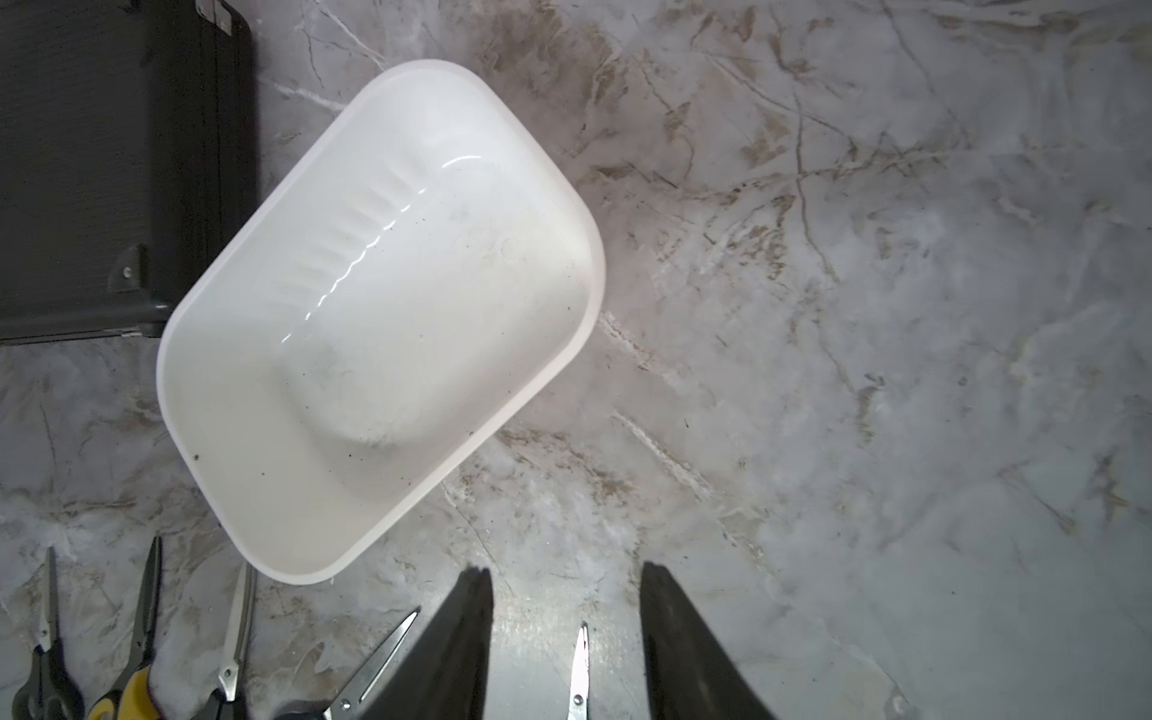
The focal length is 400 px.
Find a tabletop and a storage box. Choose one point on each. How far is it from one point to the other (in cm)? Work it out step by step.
Tabletop: at (873, 249), depth ~ 21.4 cm
Storage box: at (386, 348), depth ~ 27.1 cm
Difference across the image ~ 28.7 cm
Depth difference = 27.1 - 21.4 = 5.7 cm
Total distance = sqrt(difference across the image**2 + depth difference**2) = sqrt(28.7**2 + 5.7**2) = 29.3 cm
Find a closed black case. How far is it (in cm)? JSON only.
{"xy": [94, 155], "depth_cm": 24.3}
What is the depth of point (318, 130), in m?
0.285
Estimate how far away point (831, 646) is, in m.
0.217
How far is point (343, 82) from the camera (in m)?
0.281
